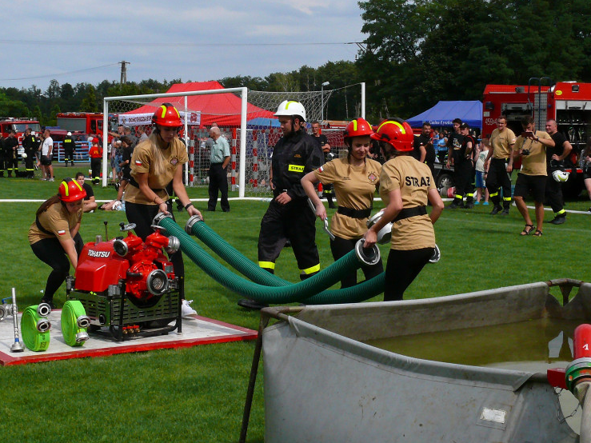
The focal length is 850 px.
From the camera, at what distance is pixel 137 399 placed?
5485mm

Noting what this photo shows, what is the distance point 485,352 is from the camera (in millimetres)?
4866

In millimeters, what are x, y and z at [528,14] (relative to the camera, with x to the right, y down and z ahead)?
(16047, -14272, 59020)

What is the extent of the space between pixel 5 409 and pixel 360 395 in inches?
107

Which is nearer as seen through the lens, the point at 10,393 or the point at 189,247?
the point at 10,393

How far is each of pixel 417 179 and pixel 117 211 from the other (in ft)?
43.9

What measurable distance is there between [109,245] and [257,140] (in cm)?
1950

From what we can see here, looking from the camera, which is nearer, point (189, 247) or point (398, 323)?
point (398, 323)

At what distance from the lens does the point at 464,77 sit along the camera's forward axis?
6194 centimetres

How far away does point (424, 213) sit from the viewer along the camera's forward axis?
20.3 ft

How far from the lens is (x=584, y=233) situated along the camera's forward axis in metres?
14.8

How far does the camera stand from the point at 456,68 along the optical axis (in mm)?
64771

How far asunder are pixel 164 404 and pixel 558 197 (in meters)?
12.6

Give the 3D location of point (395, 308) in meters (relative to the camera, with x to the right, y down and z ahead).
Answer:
(0.54, 0.47, 4.69)

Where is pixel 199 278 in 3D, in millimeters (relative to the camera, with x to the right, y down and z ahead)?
(-1175, 700, 10414)

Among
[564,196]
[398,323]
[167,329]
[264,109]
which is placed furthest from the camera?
[264,109]

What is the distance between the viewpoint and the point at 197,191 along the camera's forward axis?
25348mm

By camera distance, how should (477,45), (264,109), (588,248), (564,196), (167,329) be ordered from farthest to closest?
(477,45) → (264,109) → (564,196) → (588,248) → (167,329)

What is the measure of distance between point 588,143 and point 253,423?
51.8 feet

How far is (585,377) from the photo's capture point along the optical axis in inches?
112

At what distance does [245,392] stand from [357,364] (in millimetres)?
2240

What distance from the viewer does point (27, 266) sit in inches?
433

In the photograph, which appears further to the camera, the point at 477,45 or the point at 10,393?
the point at 477,45
